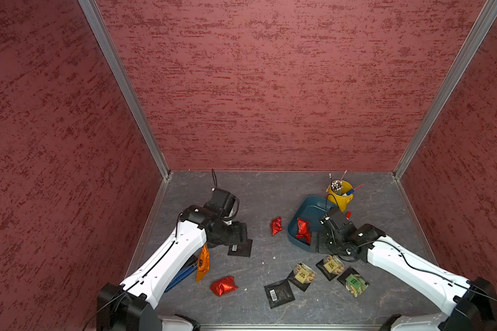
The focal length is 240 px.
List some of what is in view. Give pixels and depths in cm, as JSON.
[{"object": "black barcode tea bag", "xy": [280, 292], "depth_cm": 85.8}]
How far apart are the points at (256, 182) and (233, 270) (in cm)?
45.3
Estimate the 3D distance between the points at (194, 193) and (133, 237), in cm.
31.3
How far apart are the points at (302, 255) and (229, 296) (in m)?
0.312
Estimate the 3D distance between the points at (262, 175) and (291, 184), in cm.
15.0
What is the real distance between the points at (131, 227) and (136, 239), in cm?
6.2
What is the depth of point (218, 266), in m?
0.918
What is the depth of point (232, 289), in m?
0.840
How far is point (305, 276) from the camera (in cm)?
89.3
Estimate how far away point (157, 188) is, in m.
1.209
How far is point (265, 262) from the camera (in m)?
0.932
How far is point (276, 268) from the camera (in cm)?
91.6
